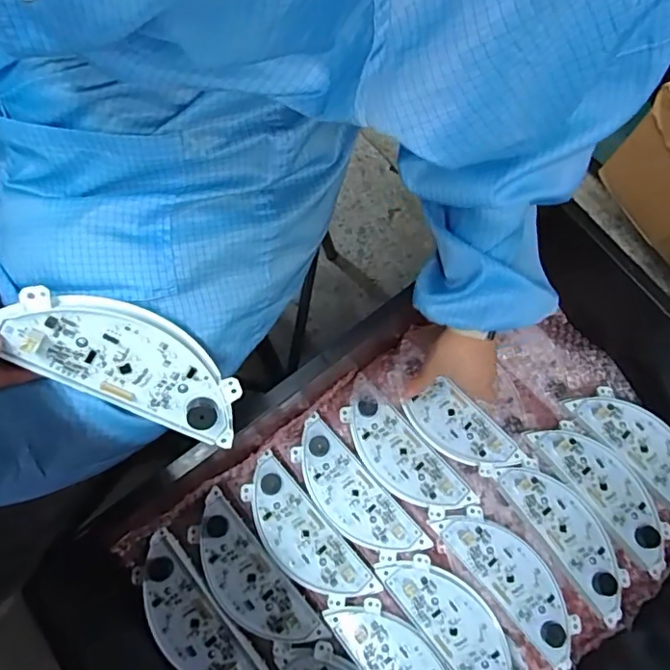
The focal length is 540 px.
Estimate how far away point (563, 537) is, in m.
0.550
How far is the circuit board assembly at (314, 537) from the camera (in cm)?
54.4
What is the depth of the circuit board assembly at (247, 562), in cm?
53.2
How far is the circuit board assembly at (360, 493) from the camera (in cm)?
55.7
